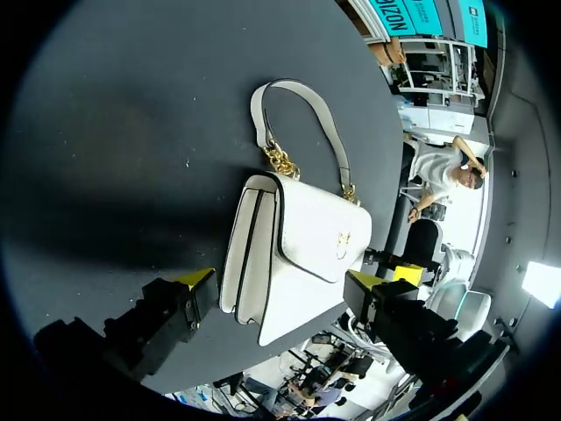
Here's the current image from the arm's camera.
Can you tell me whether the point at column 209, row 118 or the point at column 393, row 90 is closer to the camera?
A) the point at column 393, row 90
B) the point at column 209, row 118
B
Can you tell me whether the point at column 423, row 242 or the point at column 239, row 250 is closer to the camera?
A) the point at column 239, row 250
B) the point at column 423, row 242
A
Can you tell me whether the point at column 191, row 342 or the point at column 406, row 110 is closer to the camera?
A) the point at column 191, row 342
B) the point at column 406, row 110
A
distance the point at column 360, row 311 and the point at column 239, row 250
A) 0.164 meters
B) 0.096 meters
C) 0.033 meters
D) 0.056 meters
B
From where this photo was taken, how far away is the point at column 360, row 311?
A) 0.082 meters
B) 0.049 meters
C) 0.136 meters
A
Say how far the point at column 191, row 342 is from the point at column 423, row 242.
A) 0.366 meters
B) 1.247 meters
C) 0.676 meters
A
